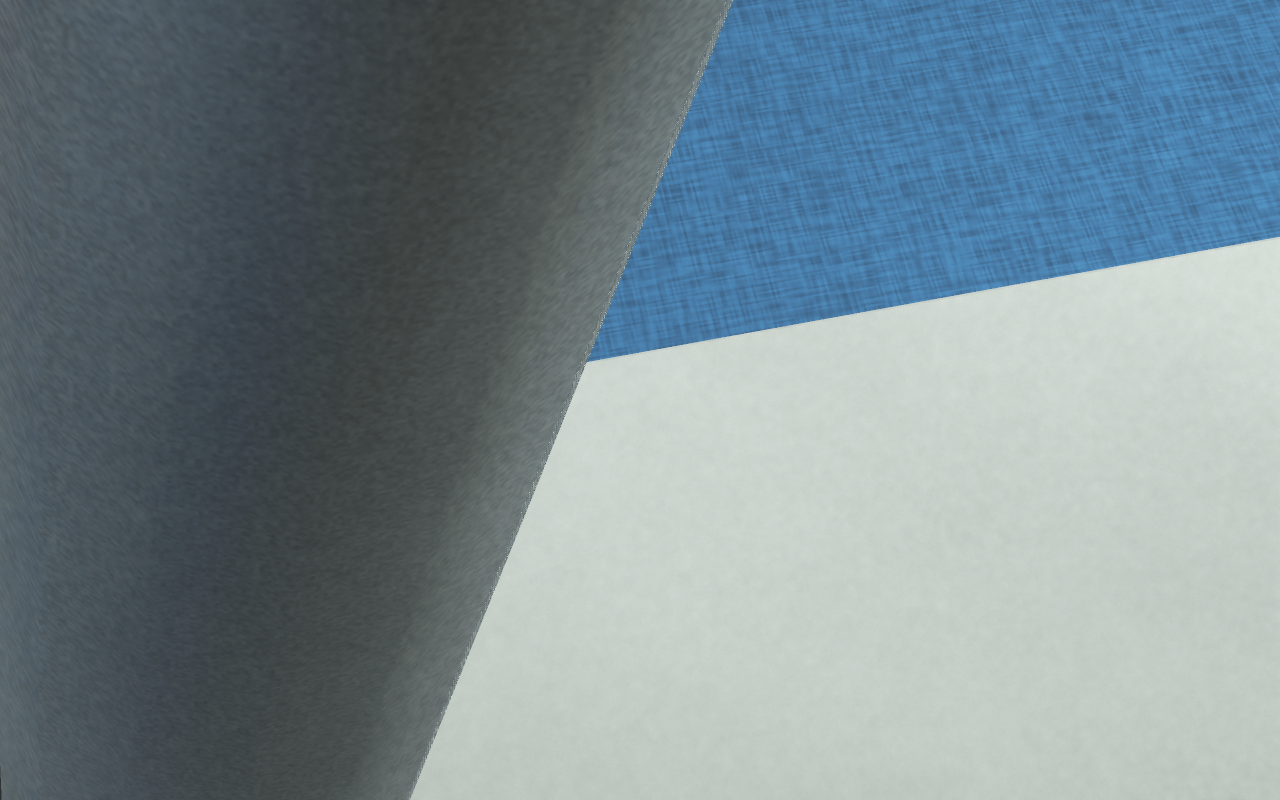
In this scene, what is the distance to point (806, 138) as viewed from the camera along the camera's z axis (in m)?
1.846

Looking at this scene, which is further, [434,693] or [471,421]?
[434,693]

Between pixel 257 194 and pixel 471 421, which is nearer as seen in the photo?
pixel 257 194

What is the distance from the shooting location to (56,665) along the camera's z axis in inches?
10.14

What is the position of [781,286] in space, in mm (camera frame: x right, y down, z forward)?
(124, -99, 1764)

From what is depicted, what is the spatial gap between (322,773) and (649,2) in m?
0.149

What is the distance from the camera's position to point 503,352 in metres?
0.193

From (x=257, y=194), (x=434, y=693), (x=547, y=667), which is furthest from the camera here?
(x=547, y=667)

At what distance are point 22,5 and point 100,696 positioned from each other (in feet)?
0.385

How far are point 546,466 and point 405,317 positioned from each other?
438mm

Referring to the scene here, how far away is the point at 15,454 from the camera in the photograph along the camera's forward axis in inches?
8.98

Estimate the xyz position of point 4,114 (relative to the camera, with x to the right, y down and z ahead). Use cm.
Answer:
(-5.7, -2.6, 18.1)

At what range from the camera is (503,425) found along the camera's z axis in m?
0.210

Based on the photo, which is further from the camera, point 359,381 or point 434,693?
point 434,693

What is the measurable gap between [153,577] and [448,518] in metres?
0.034

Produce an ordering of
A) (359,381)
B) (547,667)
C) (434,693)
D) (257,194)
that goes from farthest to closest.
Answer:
(547,667) > (434,693) > (359,381) > (257,194)

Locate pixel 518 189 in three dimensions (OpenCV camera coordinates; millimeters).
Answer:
(-10, -18, 170)

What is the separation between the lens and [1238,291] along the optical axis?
2.133 feet

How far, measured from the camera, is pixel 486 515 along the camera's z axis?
0.754ft

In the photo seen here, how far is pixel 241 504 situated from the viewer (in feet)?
0.681

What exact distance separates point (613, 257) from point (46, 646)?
10.4cm

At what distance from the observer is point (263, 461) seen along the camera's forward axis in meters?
0.200

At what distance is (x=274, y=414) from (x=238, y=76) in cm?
4.7
